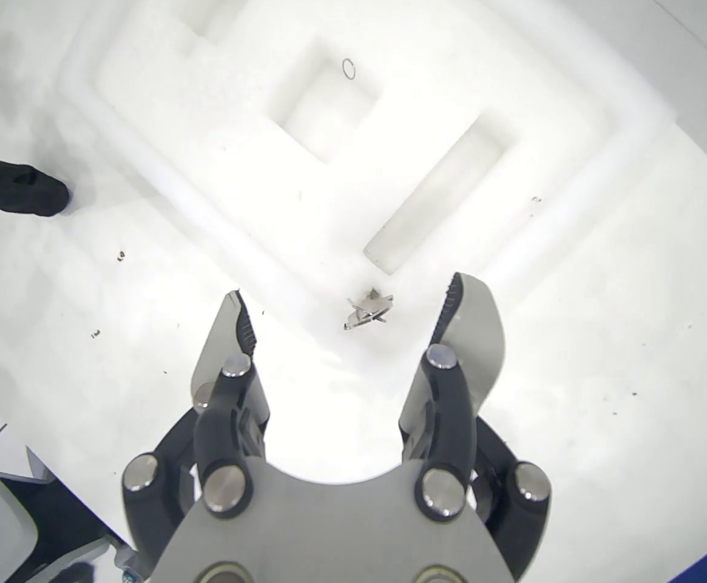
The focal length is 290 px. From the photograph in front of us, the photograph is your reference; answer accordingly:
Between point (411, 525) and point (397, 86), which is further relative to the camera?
point (397, 86)

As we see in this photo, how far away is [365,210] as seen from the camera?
167mm

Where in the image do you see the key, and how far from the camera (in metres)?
(368,313), 0.175 metres

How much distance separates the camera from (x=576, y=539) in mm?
215

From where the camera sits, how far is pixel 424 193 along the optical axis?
162mm

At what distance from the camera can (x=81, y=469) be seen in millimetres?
286

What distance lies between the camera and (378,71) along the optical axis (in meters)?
0.153

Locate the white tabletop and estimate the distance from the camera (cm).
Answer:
(118, 297), 23.9 cm

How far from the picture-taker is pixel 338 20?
0.491 feet

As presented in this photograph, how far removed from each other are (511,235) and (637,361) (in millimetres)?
134

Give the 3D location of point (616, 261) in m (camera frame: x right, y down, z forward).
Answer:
(0.167, -0.019, 0.177)

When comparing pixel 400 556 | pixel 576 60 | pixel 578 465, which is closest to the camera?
pixel 400 556

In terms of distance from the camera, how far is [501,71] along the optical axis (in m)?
0.143

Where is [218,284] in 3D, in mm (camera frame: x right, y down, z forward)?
(-107, -5, 222)

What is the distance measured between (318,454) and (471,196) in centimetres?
22.3

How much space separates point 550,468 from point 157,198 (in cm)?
36.5

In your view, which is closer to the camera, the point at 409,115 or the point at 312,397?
the point at 409,115

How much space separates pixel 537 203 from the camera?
152 mm

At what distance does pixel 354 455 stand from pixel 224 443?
0.192 metres

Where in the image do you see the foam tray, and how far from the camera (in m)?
[165,133], 0.172 m
